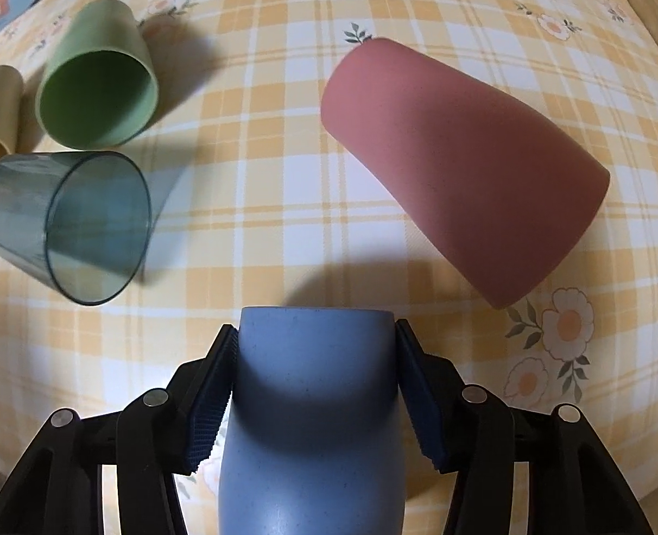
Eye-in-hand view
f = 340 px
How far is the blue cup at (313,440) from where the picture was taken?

About 0.083 metres

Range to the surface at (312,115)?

About 0.161 metres

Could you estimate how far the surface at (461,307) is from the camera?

About 0.144 metres

